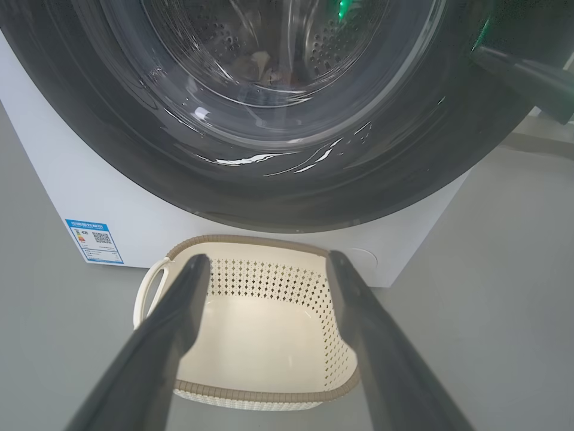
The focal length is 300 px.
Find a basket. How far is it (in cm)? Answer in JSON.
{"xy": [269, 360], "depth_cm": 46.1}
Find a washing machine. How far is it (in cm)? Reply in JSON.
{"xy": [293, 120], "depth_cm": 34.3}
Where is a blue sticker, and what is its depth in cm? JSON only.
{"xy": [91, 232], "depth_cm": 47.0}
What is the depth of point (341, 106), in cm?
32.7
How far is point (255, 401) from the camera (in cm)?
32.1
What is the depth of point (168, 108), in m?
0.321
